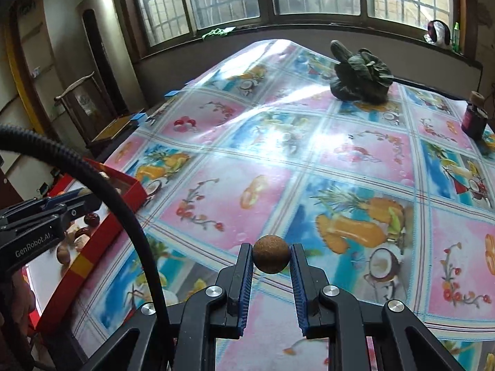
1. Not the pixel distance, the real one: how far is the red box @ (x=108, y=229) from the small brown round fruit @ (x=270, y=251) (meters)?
around 0.217 m
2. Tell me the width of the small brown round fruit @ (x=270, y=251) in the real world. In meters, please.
around 0.021 m
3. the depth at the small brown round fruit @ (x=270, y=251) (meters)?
around 0.109 m
